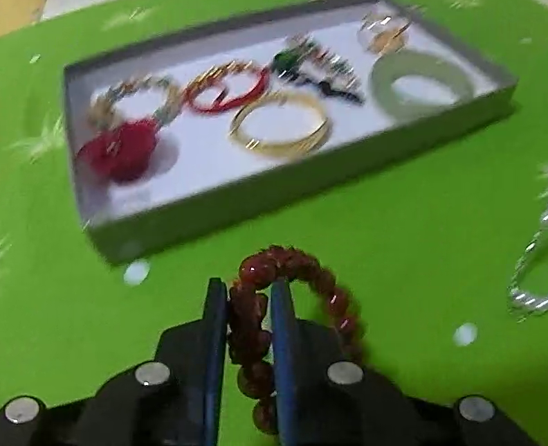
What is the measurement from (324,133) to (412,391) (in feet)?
0.533

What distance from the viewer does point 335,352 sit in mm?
94

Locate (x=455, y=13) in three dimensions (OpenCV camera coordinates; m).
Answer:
(0.202, -0.222, 0.394)

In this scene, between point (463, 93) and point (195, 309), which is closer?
point (195, 309)

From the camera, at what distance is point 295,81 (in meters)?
0.298

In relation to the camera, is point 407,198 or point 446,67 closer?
point 407,198

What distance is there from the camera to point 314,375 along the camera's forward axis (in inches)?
3.35

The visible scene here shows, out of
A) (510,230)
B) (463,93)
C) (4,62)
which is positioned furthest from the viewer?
(4,62)

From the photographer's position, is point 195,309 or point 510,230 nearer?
point 195,309

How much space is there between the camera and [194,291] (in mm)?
200

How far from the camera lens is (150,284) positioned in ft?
0.665

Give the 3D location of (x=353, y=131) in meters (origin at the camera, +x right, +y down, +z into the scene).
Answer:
(0.051, -0.058, 0.265)

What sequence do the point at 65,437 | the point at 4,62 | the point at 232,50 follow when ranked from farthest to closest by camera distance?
the point at 4,62 → the point at 232,50 → the point at 65,437

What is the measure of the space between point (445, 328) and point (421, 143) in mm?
118

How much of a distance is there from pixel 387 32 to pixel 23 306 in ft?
1.086

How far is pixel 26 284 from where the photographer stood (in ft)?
0.657

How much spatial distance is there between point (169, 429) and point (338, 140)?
0.714ft

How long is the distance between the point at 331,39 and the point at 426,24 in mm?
85

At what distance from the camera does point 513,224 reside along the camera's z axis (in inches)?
8.64

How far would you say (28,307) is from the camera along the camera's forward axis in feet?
0.629

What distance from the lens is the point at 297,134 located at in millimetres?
264

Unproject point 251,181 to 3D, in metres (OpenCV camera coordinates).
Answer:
(-0.011, -0.020, 0.205)

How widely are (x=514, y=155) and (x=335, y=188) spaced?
5.20 inches
